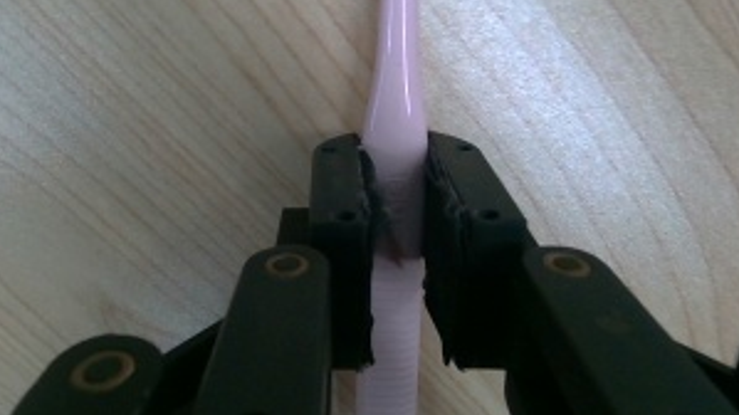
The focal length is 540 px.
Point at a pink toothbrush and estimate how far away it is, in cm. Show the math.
Position in the image: (396, 87)
Endpoints: (361, 147), (425, 149)
Size in pixels = √((425 - 361)² + (149 - 147)²) = 64 px
Physical size ≈ 1.1 cm
Depth = focal length × physical size / size in pixels = 540 × 1.1 / 64 = 9.3 cm
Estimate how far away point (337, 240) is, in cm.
7.2
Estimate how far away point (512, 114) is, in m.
0.110
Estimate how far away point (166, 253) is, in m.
0.114
